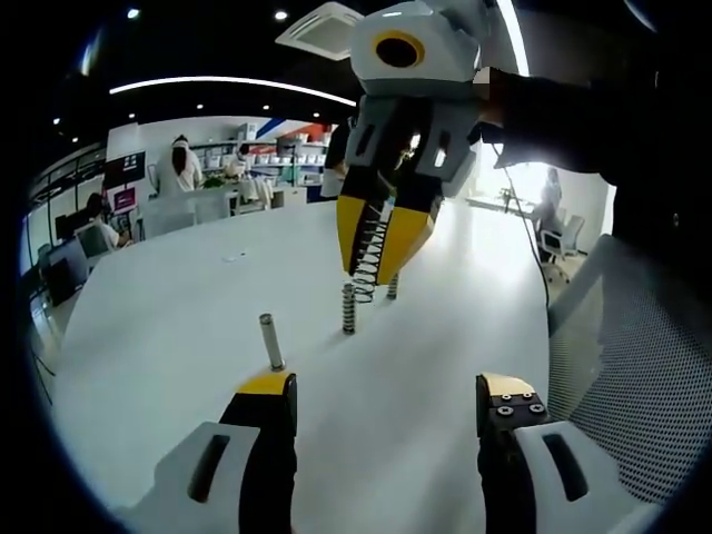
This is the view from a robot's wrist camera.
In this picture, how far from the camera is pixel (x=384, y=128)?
5.4in

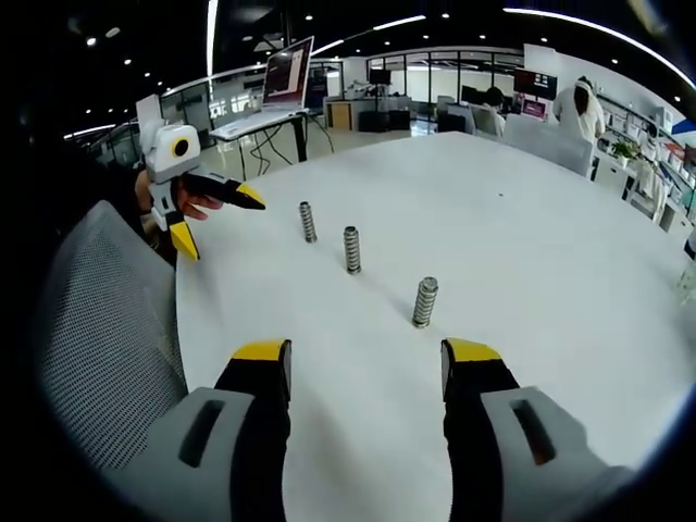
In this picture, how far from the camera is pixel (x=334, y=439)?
5.2in

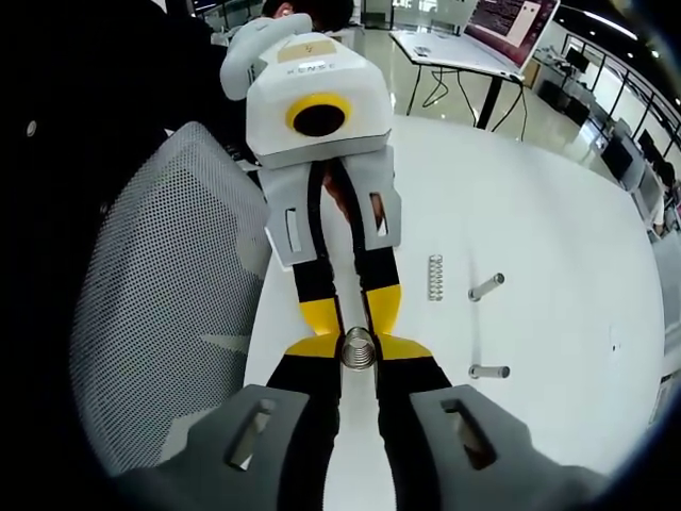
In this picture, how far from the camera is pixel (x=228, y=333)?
8.7in

